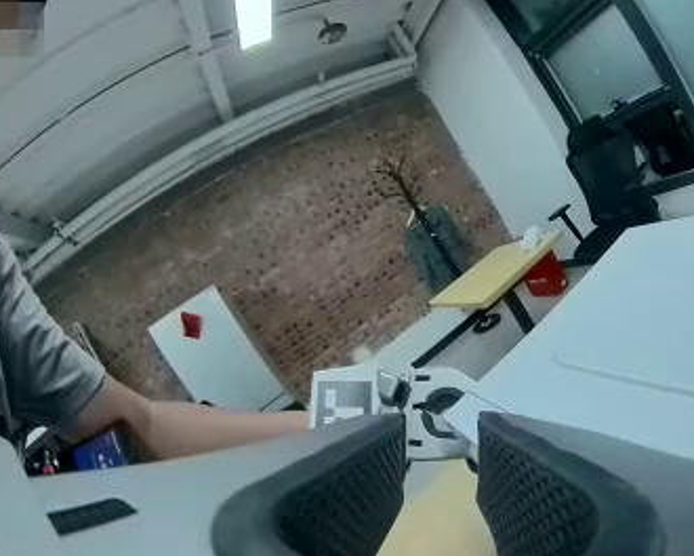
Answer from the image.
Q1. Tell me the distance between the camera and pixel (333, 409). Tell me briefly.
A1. Looks like 30 cm.

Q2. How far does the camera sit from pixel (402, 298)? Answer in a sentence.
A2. It's about 306 cm away.

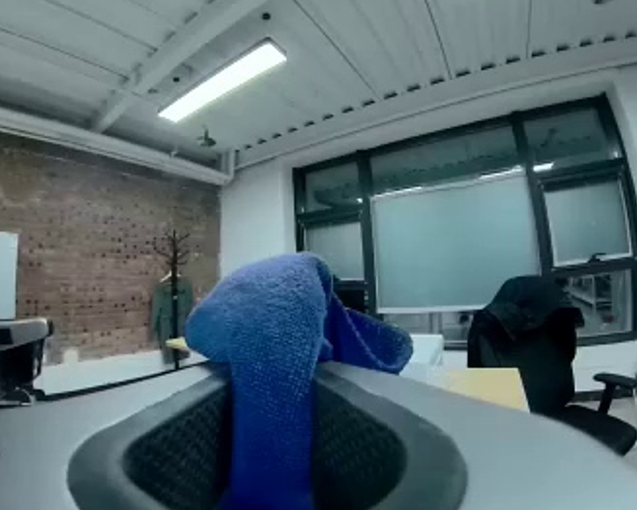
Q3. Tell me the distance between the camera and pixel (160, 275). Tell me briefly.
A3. Looks like 331 cm.

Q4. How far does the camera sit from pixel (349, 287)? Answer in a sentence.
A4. It's about 350 cm away.

